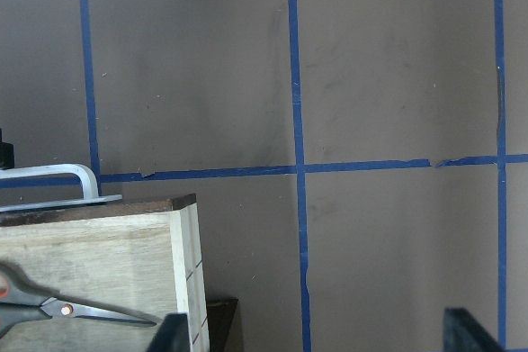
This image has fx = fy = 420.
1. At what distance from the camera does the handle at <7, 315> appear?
approx. 37.2 cm
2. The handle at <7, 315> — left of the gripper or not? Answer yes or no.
yes
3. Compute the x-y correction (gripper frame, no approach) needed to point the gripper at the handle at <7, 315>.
26.0 cm left / 9.6 cm down
